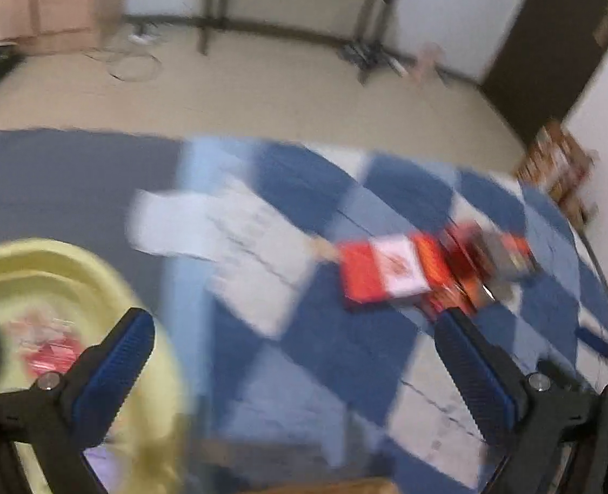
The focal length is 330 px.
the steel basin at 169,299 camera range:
Not found
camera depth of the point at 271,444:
22.4 centimetres
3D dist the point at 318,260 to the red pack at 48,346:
25.6 centimetres
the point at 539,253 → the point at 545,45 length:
201.0 centimetres
